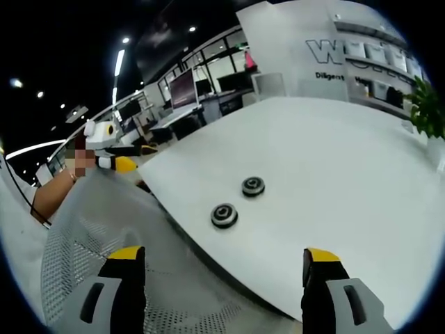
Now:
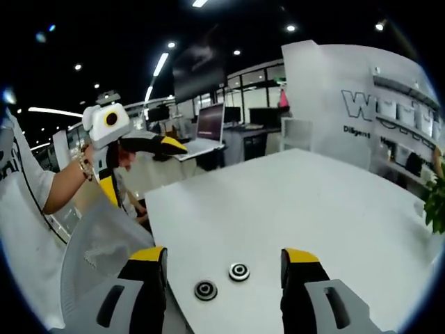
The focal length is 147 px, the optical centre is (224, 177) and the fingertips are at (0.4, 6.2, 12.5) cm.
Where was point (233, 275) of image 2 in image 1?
[247, 189]
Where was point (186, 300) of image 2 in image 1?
[205, 236]
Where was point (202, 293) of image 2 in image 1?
[221, 218]
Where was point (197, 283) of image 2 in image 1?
[213, 209]
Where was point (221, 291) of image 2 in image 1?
[240, 212]
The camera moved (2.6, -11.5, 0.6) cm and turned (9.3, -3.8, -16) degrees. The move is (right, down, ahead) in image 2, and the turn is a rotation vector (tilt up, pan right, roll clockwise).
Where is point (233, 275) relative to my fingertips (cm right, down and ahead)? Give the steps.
In image 1: (247, 189)
Lens distortion: too large to triangulate
Depth ≈ 24.3 cm
Right of the camera ≈ 1.8 cm
Down from the camera ≈ 19.1 cm
Offset = (right, down, depth) - fingertips = (1.8, 19.1, 24.3) - (0.4, 6.2, 12.5) = (1.4, 12.9, 11.8) cm
Would the fingertips close on that exact spot? no
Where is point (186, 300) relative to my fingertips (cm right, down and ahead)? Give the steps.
In image 1: (205, 236)
Lens distortion: too large to triangulate
Depth ≈ 20.2 cm
Right of the camera ≈ -7.2 cm
Down from the camera ≈ 23.7 cm
Offset = (right, down, depth) - fingertips = (-7.2, 23.7, 20.2) - (0.4, 6.2, 12.5) = (-7.6, 17.5, 7.7) cm
Would the fingertips close on that exact spot? no
